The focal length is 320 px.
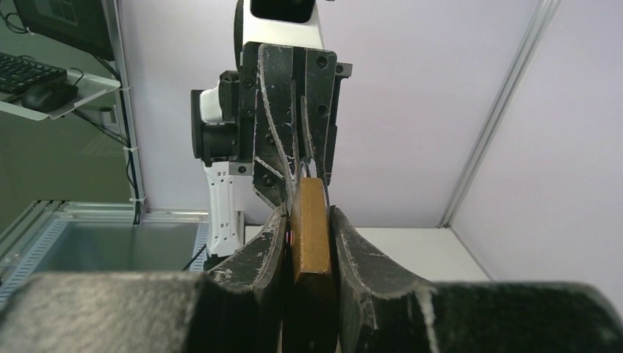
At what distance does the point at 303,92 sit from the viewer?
193 millimetres

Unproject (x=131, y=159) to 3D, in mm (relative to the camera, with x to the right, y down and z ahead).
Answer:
(-470, -45, 813)

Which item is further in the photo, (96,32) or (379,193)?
(379,193)

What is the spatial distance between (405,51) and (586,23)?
39.4 cm

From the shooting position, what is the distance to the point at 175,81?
0.747 meters

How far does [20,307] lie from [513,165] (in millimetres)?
1039

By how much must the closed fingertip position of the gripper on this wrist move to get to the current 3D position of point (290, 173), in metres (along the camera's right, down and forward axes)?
(-0.011, -0.019, 0.023)

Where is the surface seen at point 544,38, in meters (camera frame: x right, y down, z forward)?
(0.592, -0.353, 0.804)

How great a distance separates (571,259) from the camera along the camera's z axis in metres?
0.722

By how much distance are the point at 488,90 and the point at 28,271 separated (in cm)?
124.5

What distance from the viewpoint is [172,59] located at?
718mm

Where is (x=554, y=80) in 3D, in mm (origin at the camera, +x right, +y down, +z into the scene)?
(595, -238, 777)

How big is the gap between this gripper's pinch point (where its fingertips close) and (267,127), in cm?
7.9

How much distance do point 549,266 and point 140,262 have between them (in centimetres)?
100.2

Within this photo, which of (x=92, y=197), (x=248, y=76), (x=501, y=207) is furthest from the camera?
(x=92, y=197)

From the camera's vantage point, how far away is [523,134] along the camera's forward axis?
0.857 metres

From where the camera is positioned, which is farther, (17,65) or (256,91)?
(17,65)

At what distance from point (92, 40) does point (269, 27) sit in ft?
1.800

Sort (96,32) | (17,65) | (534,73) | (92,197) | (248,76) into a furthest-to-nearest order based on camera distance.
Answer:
(92,197), (534,73), (17,65), (96,32), (248,76)

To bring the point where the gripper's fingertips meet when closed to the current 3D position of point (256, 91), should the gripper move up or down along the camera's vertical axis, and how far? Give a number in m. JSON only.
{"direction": "up", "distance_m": 0.071}

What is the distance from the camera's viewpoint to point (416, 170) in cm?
102.5

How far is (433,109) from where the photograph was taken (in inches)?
36.01

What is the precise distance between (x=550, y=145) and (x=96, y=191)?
52.46 inches

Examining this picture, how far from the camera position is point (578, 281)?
2.307 ft

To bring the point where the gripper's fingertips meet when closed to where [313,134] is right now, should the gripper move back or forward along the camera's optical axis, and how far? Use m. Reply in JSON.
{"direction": "forward", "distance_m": 0.039}

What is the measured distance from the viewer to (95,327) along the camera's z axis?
0.104 ft

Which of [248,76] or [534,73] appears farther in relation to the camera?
[534,73]
